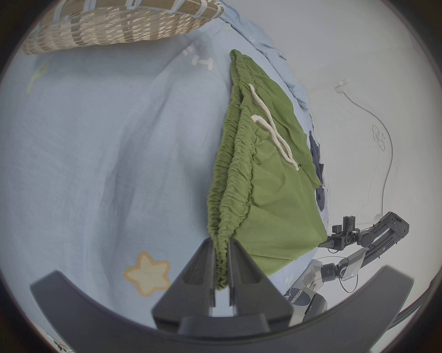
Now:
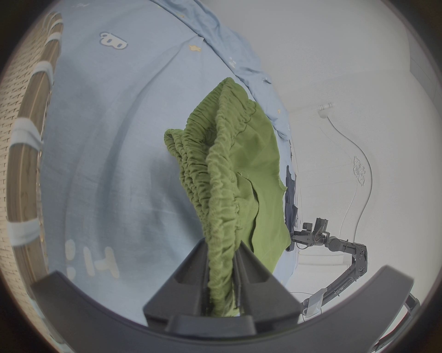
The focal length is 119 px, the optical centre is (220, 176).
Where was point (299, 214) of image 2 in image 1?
[325, 182]
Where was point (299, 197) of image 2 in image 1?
[324, 167]
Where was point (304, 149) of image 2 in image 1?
[325, 122]
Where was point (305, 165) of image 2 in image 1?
[327, 136]
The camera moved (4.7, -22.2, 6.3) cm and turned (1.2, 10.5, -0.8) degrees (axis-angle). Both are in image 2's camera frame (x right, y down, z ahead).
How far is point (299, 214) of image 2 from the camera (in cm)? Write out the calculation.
In image 1: (325, 182)
Lens distortion: too large to triangulate
Depth by eye ~ 81.9 cm
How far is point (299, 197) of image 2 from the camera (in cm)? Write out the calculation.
In image 1: (324, 167)
Lens distortion: too large to triangulate
Depth by eye ~ 85.5 cm
